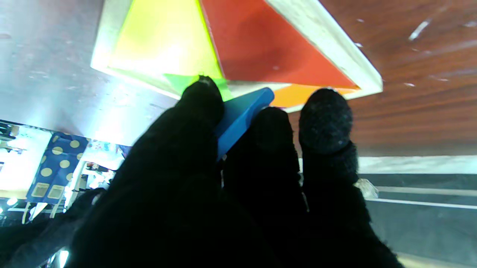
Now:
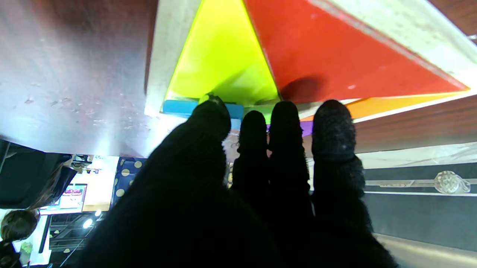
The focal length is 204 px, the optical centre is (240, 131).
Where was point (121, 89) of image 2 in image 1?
[69, 37]
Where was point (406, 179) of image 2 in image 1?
hidden
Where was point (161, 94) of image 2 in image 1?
[110, 48]
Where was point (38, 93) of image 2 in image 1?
out of view
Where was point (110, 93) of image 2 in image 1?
[56, 39]
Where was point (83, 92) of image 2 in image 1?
[26, 32]
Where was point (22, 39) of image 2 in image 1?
out of view
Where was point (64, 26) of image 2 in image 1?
out of view
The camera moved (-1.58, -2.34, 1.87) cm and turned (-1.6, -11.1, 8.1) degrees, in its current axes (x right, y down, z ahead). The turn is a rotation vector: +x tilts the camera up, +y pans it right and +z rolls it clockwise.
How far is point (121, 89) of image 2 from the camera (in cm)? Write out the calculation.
In image 1: (69, 37)
Lens distortion: small
Without the rotation = (69, 37) rotated by (1.6, 11.1, -8.1) degrees = (116, 62)
Parallax in y = 62 - 89 = -27 px
Pixels from centre = 62 - 131 = -69 px
Depth = (focal length * move down - pixels from centre * move ahead) / parallax = (204 * (-2.34) - (-69) * 1.87) / (-27) = (-477.36 - (-129.03)) / (-27) = -348.33 / (-27) = 12.9 cm
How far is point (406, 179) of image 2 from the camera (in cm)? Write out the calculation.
In image 1: hidden, so can't triangulate
Depth ~ 40.4 cm
